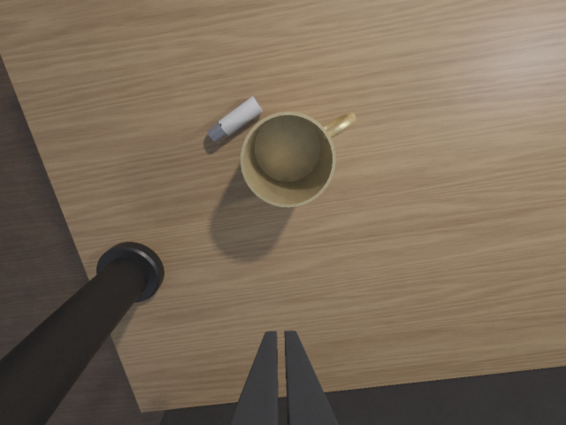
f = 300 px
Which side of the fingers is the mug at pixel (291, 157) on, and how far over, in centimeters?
right 2.0 cm
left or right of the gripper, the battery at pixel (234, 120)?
left
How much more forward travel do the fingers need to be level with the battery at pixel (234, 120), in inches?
approx. 12.0 in
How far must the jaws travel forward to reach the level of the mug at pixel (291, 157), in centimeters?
approx. 31.5 cm
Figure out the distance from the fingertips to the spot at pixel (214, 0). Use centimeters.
approx. 38.1 cm
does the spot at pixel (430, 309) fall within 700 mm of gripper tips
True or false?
true
